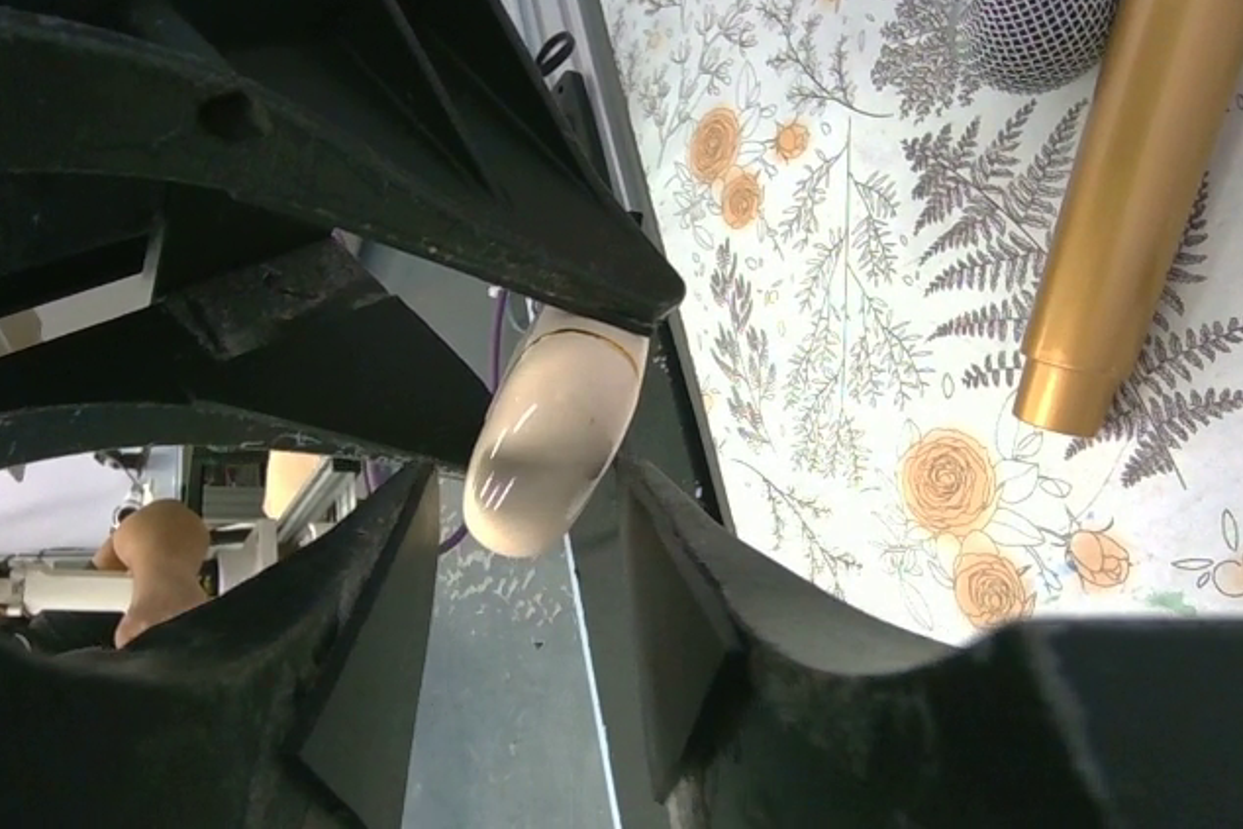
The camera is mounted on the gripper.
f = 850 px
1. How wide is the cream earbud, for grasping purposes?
2.3 centimetres
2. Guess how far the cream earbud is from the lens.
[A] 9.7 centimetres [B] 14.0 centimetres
[B]
